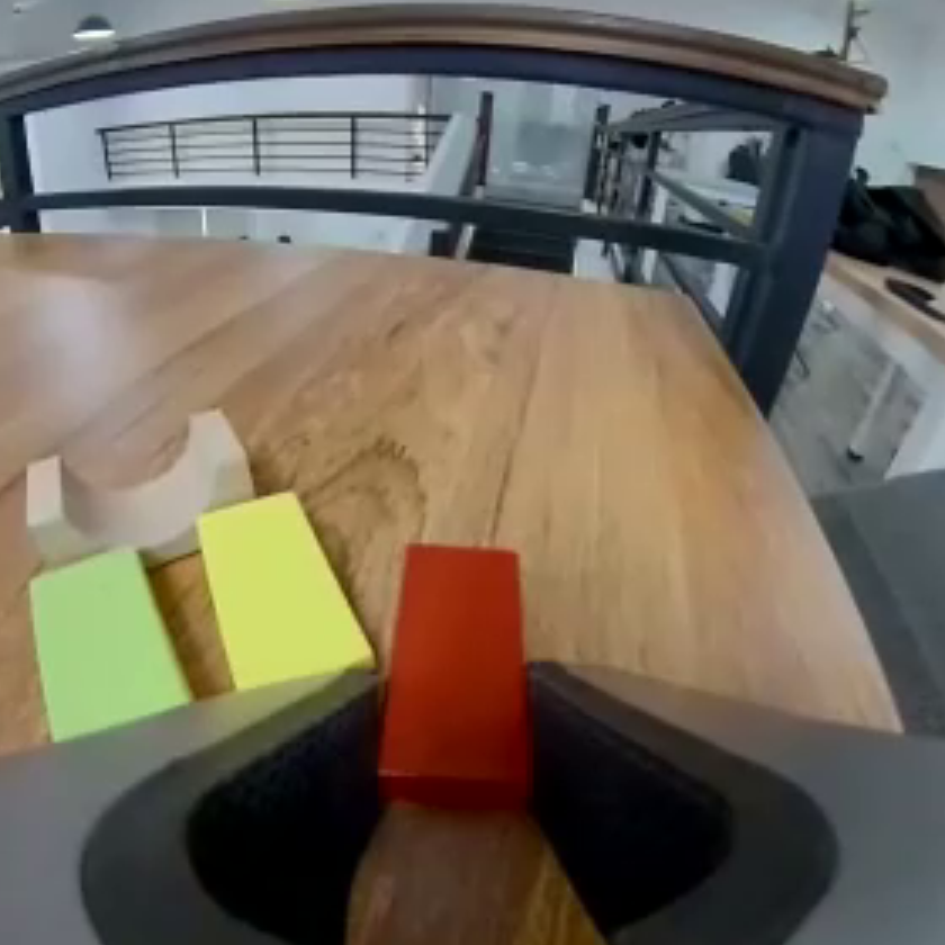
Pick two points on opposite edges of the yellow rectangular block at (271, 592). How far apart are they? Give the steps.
True size ≈ 2.9 cm
Edges: (216, 606), (334, 577)
Size in the image = √((334 - 216)² + (606 - 577)²) = 122 px
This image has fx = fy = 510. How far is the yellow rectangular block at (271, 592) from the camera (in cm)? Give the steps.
Distance from the camera = focal length · true size / size in the image = 510 · 2.9 / 122 = 12.1 cm
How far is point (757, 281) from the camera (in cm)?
56.9
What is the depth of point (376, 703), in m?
0.093
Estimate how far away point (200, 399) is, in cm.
20.7
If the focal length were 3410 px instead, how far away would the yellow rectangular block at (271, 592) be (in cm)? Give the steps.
Distance from the camera = focal length · true size / size in the image = 3410 · 2.9 / 122 = 81.1 cm
